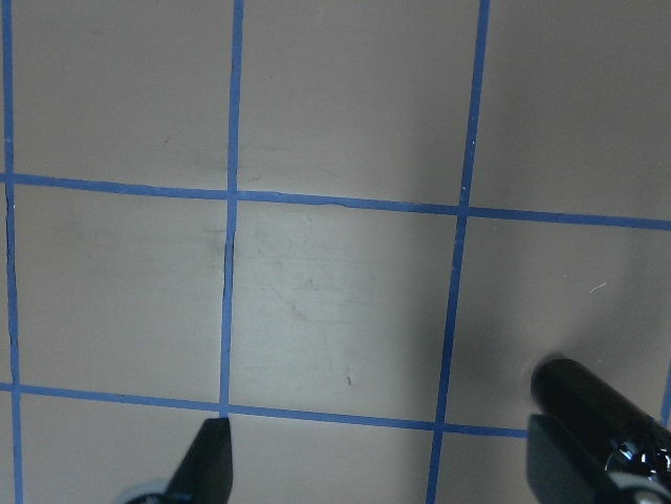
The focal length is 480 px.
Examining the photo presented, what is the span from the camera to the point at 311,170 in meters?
0.501

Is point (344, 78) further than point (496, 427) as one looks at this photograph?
No

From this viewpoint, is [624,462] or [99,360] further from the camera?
[99,360]

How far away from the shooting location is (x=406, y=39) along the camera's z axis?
0.478 metres

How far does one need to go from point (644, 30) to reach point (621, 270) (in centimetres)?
23.6

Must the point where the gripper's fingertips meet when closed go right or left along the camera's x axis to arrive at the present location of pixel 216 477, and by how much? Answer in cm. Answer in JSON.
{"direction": "left", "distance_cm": 4.5}

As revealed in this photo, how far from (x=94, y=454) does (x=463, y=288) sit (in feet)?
1.511

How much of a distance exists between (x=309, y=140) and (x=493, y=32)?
8.19 inches

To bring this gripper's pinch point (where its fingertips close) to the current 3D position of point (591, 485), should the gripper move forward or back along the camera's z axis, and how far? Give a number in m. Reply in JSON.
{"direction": "back", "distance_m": 0.050}

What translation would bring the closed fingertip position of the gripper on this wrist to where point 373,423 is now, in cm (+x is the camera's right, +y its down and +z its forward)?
(2.5, 13.3, 37.8)

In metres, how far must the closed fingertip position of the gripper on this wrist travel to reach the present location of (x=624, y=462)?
0.304

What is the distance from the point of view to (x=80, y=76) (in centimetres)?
49.7

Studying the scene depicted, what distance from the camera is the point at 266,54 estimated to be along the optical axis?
0.486m

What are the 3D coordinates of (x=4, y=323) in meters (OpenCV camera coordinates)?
(-0.376, 0.081, 0.541)

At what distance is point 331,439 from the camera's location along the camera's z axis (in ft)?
1.781

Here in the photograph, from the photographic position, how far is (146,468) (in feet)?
1.833

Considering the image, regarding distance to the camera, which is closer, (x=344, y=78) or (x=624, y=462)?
(x=624, y=462)

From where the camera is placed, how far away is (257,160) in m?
0.502

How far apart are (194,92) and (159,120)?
0.046 metres

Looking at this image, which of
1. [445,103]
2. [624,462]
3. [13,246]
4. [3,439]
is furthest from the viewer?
[3,439]

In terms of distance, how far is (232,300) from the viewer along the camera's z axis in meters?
0.525

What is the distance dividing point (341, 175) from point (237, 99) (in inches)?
5.15

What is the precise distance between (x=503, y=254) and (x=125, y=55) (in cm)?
43.9

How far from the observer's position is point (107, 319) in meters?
0.535

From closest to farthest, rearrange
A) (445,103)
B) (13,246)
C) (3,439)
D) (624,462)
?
(624,462) → (445,103) → (13,246) → (3,439)

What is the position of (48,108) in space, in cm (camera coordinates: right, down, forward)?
(-30.4, -14.8, 50.4)

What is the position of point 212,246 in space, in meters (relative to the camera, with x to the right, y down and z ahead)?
(-0.136, -0.005, 0.517)
